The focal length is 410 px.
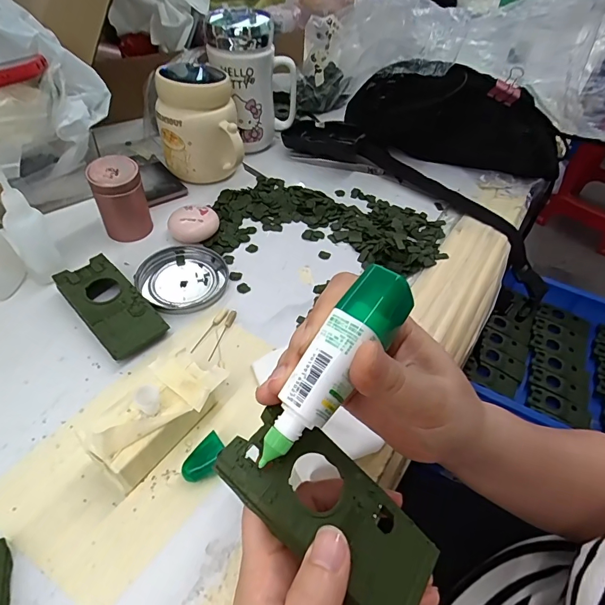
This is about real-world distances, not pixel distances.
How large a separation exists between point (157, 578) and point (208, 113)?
15.66 inches

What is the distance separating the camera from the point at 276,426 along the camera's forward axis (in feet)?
0.586

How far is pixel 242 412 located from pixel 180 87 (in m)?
0.325

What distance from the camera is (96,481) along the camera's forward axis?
25.5 cm

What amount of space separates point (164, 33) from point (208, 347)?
17.64 inches

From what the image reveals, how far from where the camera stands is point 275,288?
375mm

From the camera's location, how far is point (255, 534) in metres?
0.180

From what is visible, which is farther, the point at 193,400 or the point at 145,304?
the point at 145,304

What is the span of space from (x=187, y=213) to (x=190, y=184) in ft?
0.278

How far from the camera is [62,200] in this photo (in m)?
0.439

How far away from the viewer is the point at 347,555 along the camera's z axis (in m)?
0.161

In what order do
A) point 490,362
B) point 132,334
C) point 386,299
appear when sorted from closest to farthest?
1. point 386,299
2. point 132,334
3. point 490,362

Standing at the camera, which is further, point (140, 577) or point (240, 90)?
point (240, 90)

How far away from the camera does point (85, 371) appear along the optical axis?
30.7cm

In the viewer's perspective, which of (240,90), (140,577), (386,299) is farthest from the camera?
(240,90)

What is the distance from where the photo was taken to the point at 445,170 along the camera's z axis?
0.532 meters

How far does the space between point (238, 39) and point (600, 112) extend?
0.444 meters

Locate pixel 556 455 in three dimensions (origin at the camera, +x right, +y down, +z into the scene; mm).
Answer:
(161, 97, 260)

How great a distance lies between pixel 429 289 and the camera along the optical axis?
0.377 meters

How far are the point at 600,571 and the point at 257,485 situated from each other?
20.0 centimetres

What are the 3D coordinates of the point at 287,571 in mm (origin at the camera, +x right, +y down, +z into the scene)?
(-6, 113, 172)

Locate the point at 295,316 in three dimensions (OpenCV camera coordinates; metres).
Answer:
(-0.006, 0.012, 0.355)
